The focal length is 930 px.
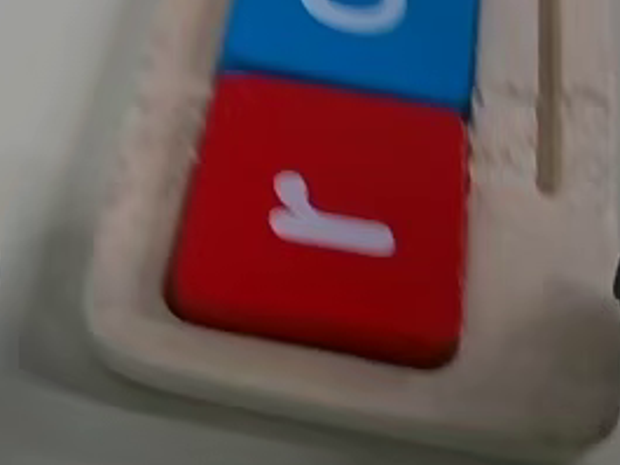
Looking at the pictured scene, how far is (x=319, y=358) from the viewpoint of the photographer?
0.100 m

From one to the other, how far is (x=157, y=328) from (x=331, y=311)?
0.061ft

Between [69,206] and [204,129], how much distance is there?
2.6cm

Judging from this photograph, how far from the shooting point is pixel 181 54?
0.106 meters

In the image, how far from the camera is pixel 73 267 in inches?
4.34

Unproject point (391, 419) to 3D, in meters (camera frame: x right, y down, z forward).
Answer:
(0.009, 0.020, 0.100)

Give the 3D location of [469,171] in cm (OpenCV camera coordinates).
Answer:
(1.7, -0.7, 10.2)

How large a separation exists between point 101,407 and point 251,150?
1.34 inches

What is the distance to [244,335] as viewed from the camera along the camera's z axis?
0.099 metres

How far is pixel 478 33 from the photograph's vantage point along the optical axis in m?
0.116

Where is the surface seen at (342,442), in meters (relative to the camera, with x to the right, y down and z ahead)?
(0.004, 0.025, 0.108)

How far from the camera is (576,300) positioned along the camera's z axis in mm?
108

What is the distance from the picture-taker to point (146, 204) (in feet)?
0.316

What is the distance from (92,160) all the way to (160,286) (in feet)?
0.084

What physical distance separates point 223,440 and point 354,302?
2.3 cm

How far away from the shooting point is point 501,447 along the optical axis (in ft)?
0.333

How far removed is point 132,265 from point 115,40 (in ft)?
0.146

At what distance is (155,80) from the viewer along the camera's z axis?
0.342 feet
